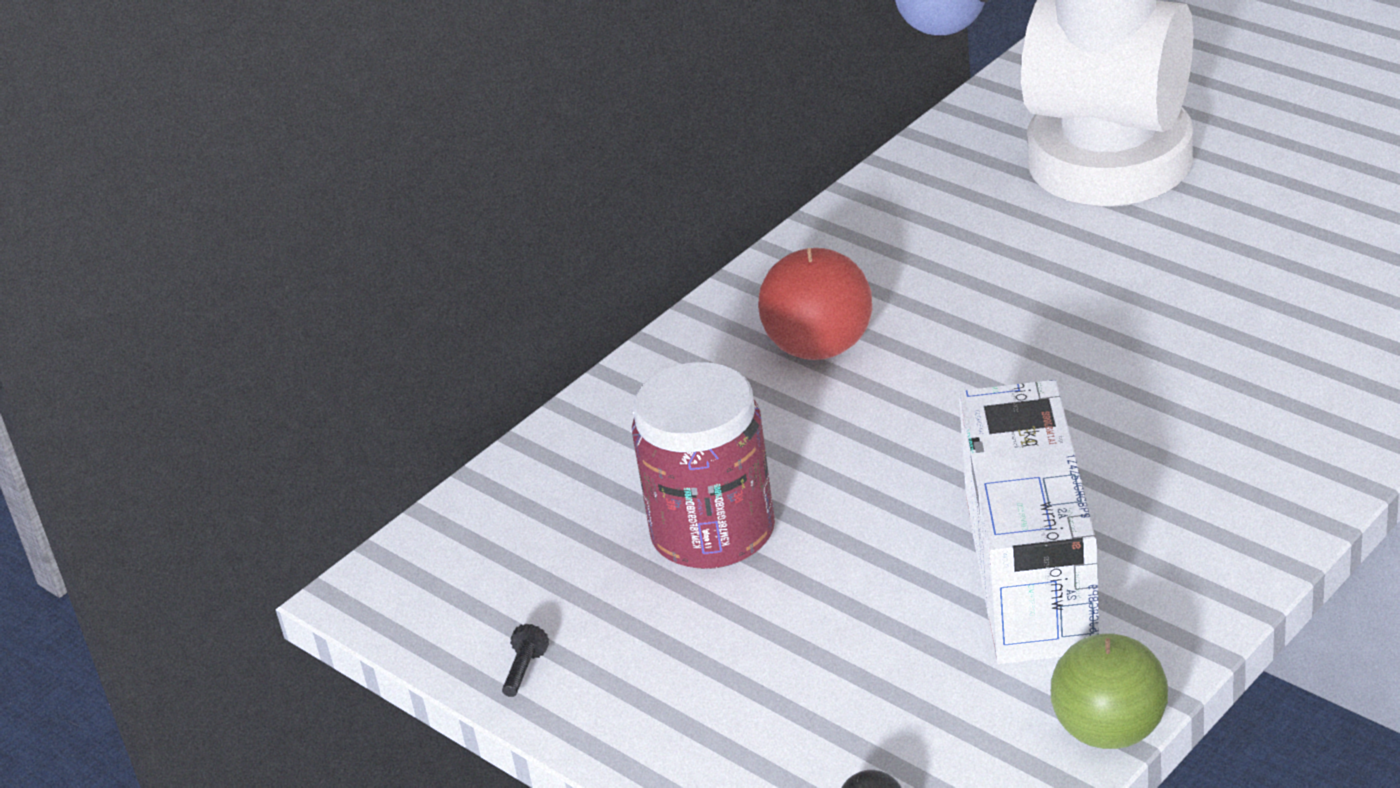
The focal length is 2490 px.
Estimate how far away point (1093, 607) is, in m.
1.494
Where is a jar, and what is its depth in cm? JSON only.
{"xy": [702, 465], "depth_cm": 155.9}
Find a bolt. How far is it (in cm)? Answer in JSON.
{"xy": [525, 649], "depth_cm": 155.8}
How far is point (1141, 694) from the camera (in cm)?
141.8
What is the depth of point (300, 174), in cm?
187.2
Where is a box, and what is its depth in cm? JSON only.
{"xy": [1028, 520], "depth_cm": 148.0}
